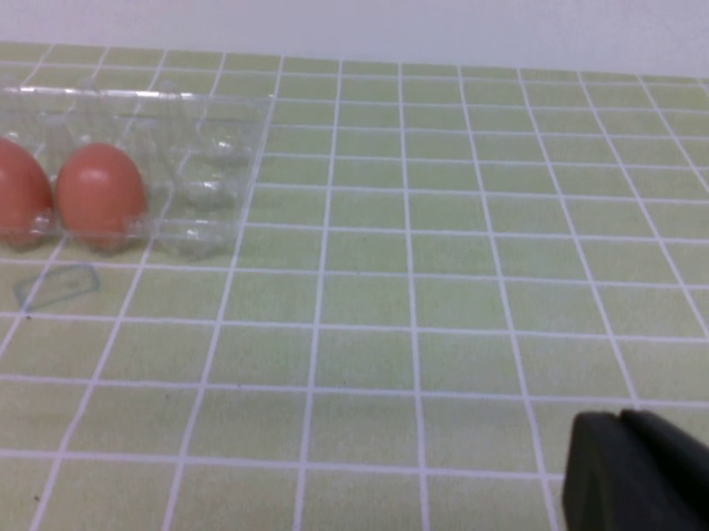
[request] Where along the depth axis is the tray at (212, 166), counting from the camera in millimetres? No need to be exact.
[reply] approximately 425 mm
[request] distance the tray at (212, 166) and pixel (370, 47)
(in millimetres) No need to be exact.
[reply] approximately 204 mm
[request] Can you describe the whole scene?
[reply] A pale green surface marked with white grid lines fills most of the view. At the upper left is a clear plastic holder with two reddish-brown egg-shaped objects in it, and a faint rounded outline lies on the surface in front of it. A dark, blurry shape pokes in at the lower right corner, and the rest of the surface is empty.
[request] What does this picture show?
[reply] A clear plastic holder with reddish-brown egg-shaped objects sits on a pale green surface with a white grid.
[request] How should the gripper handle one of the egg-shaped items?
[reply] Gently, with a light grip.
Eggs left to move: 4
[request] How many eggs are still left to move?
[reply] 4 eggs
